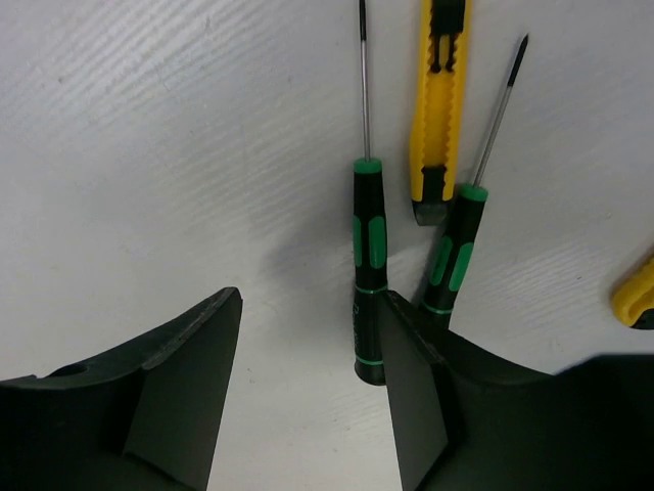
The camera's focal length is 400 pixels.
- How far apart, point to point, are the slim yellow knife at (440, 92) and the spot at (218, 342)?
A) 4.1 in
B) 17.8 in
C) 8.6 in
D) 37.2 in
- A
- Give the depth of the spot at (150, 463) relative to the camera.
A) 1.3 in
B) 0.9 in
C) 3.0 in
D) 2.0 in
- C
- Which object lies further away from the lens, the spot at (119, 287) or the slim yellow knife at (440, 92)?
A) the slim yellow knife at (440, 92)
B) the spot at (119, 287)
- B
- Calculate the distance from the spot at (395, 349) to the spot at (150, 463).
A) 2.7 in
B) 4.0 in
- A
